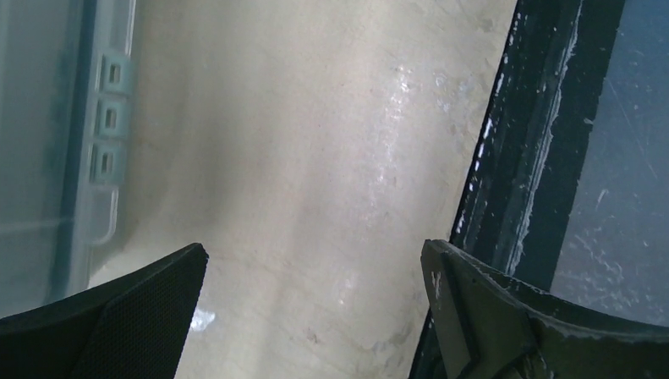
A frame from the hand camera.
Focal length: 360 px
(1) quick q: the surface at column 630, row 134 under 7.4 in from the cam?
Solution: nope
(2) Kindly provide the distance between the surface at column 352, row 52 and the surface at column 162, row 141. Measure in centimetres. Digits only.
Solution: 16.7
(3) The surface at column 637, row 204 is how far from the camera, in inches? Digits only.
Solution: 14.4
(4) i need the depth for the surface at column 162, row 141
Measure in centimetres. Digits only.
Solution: 26.8
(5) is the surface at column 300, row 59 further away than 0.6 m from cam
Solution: nope
